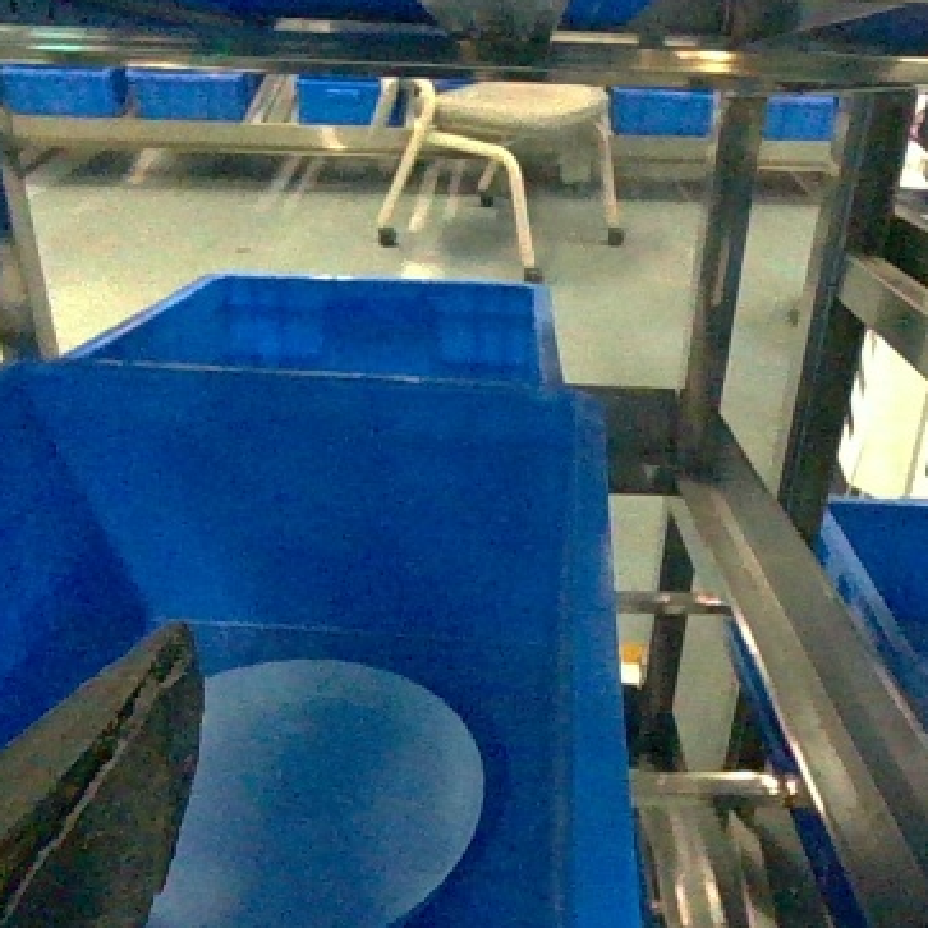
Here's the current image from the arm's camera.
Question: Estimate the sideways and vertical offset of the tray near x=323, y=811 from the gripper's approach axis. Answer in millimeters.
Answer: left 110, down 323

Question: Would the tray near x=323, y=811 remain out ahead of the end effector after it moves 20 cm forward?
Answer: Yes.

